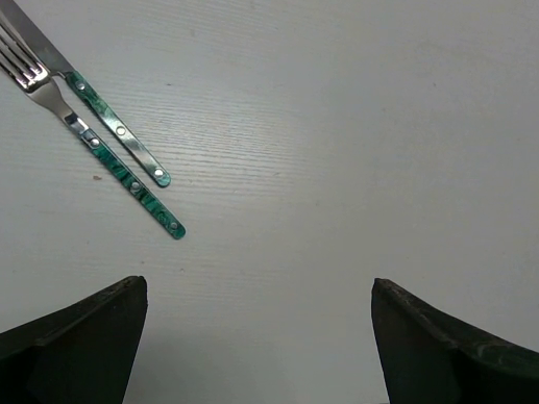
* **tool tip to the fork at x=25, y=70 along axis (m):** 0.223
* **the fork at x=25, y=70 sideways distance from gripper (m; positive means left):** 0.190
